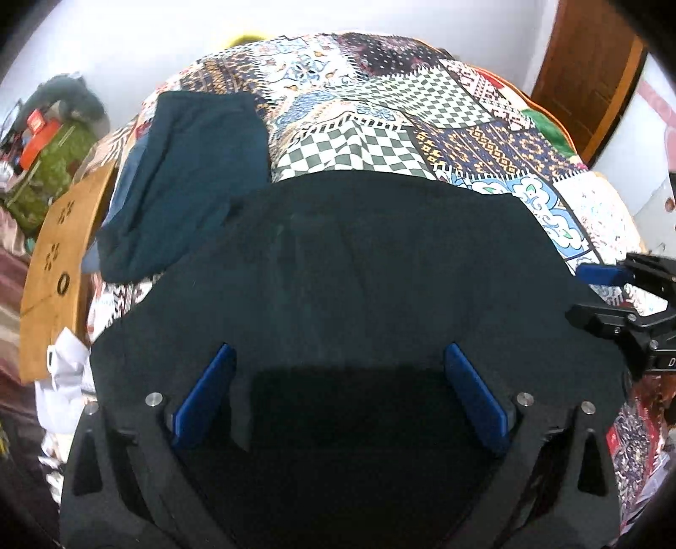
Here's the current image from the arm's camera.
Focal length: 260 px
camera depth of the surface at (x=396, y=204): 15.5 cm
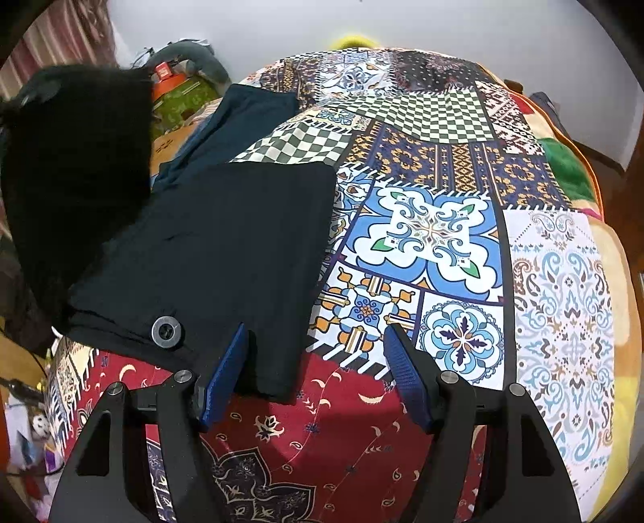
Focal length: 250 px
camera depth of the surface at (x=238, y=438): 9.2 cm
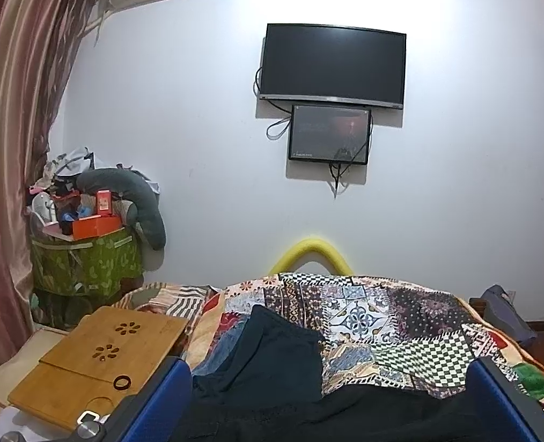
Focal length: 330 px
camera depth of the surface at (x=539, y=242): 154.8 cm
